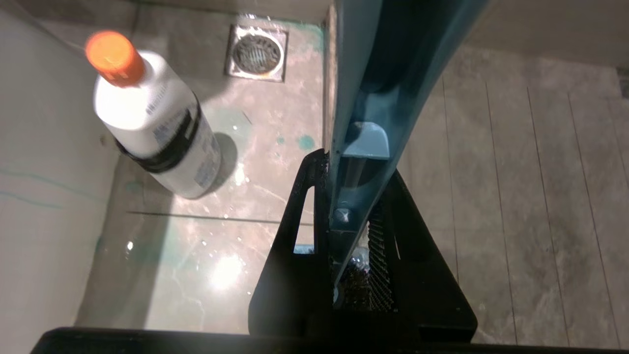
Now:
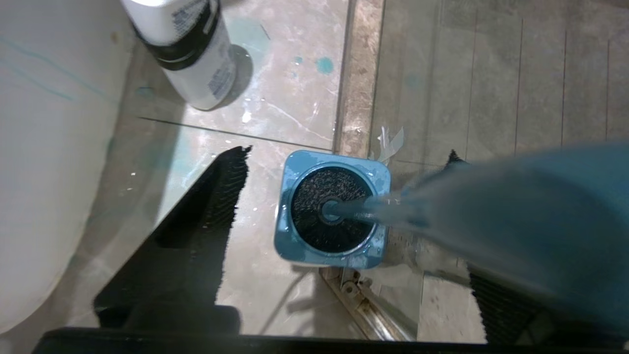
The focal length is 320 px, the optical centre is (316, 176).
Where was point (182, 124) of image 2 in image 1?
[170, 214]
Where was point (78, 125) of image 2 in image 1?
[66, 230]
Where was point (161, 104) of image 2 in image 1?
[150, 197]
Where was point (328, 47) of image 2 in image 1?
[307, 125]
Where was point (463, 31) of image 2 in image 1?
[433, 98]
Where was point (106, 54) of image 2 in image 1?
[95, 157]
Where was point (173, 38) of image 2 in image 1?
[155, 150]
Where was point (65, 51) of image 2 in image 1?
[54, 163]
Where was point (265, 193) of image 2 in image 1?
[257, 276]
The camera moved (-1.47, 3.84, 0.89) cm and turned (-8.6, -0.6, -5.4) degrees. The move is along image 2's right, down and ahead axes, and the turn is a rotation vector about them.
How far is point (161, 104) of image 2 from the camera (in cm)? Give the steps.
In image 1: (150, 197)
Lens distortion: small
Corrected for the turn = (150, 197) rotated by (8.6, 0.6, 5.4) degrees = (154, 133)
Disparity in y = 133 - 104 = 29 px
Pixels from centre = 133 - 176 = -43 px
Depth = (focal length * move down - pixels from centre * move ahead) / disparity = (320 * 3.84 - (-43) * 0.89) / 29 = (1228.8 - (-38.27)) / 29 = 1267.07 / 29 = 43.7 cm
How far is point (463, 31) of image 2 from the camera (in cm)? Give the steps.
In image 1: (433, 98)
Lens distortion: small
Corrected for the turn = (433, 98) rotated by (8.6, 0.6, 5.4) degrees = (452, 57)
Disparity in y = 57 - 31 = 26 px
Pixels from centre = 57 - 176 = -119 px
Depth = (focal length * move down - pixels from centre * move ahead) / disparity = (320 * 3.84 - (-119) * 0.89) / 26 = (1228.8 - (-105.91)) / 26 = 1334.71 / 26 = 51.3 cm
